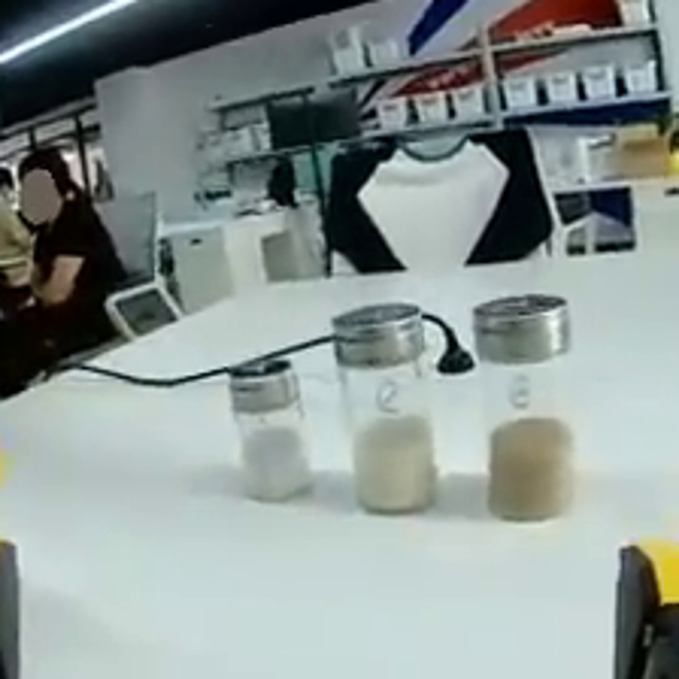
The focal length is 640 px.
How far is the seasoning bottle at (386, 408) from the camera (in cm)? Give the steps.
Real size ≈ 4.6 cm
Edges: (346, 413), (424, 405)
Size in pixels = √((424 - 346)² + (413 - 405)²) = 78 px
Distance = focal length · real size / size in pixels = 640 · 4.6 / 78 = 37.7 cm
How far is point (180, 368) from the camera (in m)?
0.781
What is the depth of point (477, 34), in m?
4.901
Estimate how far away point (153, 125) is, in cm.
558.9
